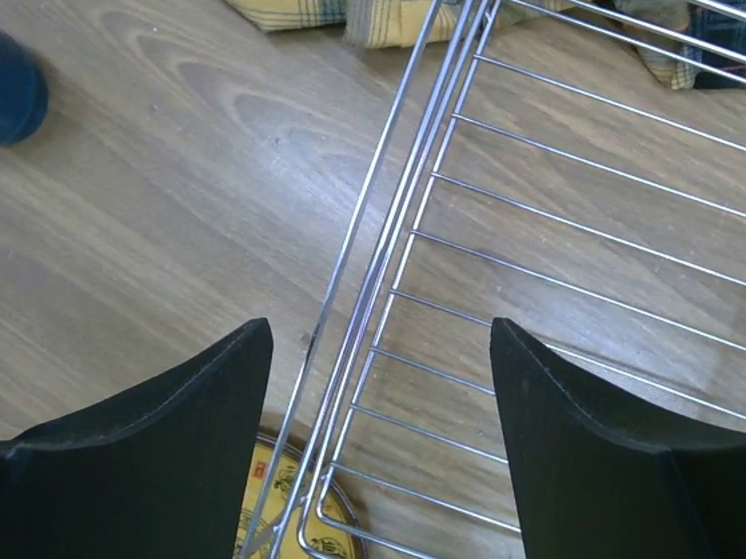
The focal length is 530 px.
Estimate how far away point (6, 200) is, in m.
0.285
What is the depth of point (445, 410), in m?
0.280
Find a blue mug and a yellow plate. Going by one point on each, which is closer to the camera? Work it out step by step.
Blue mug: pixel (6, 79), depth ~ 24.8 cm
Yellow plate: pixel (338, 546), depth ~ 27.5 cm
Comparison: 24.8 < 27.5
Closer to the camera: blue mug
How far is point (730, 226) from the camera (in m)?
0.275
